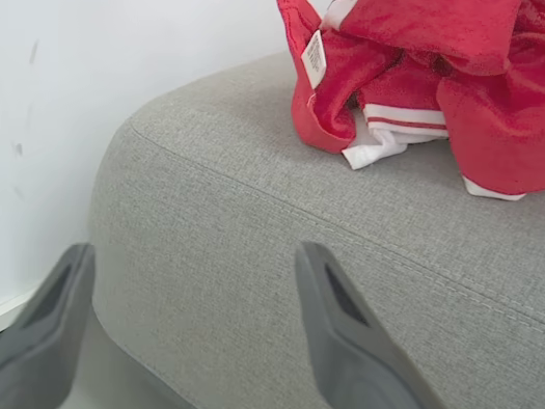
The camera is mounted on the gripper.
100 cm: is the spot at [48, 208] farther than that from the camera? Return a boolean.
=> False
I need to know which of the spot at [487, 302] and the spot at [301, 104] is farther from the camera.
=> The spot at [301, 104]
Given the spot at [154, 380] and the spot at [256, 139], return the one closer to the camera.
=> The spot at [256, 139]
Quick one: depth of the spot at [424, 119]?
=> About 35.7 cm
